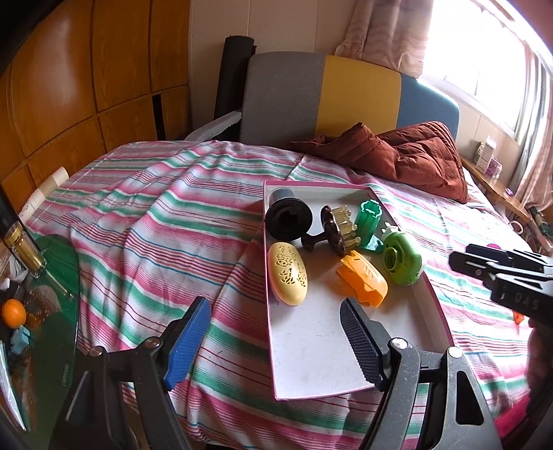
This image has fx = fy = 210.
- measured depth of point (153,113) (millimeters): 878
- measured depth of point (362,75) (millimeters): 691
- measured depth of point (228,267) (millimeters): 249
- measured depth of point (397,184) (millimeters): 439
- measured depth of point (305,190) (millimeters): 340
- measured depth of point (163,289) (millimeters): 219
